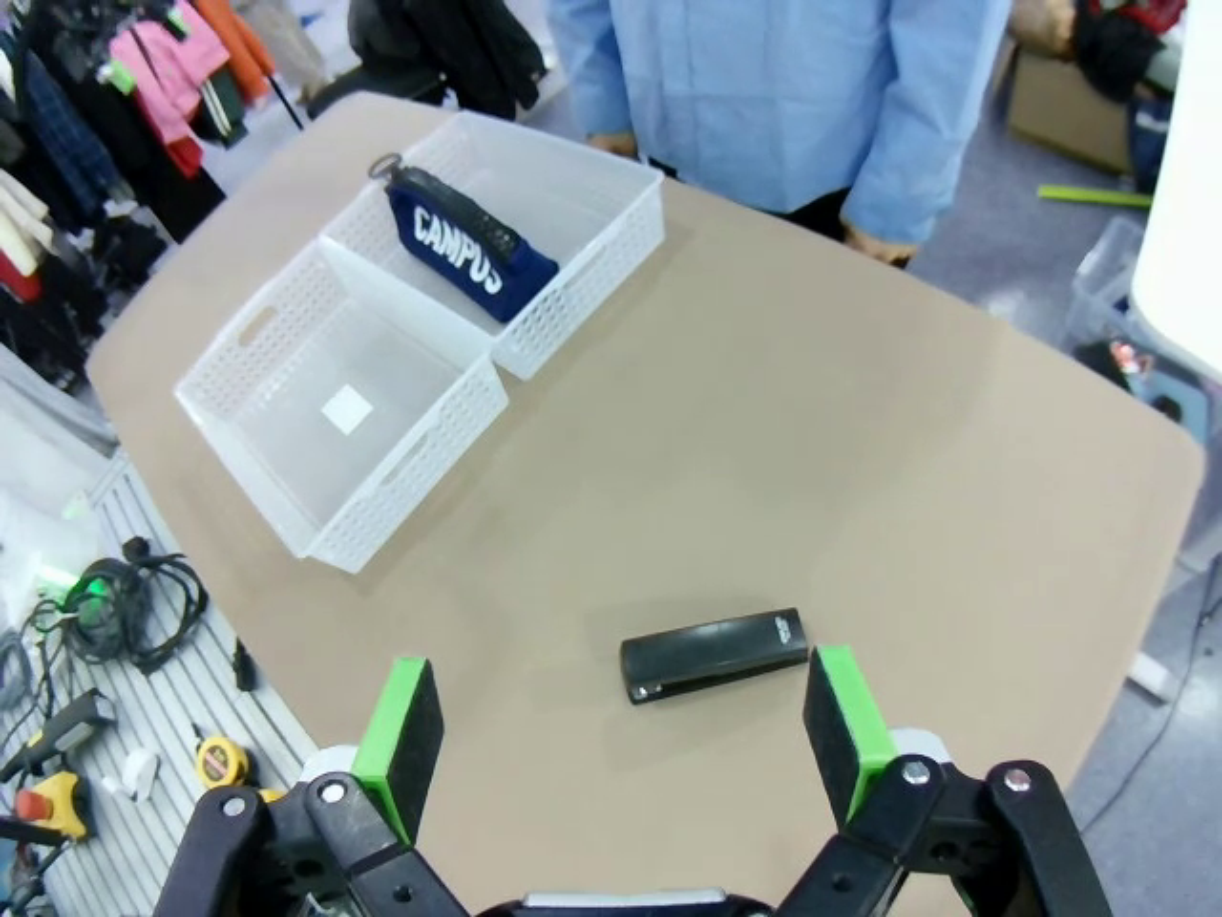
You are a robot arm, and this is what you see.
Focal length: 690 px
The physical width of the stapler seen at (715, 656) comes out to 3.8 centimetres.
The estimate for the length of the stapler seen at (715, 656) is 11.5 centimetres.
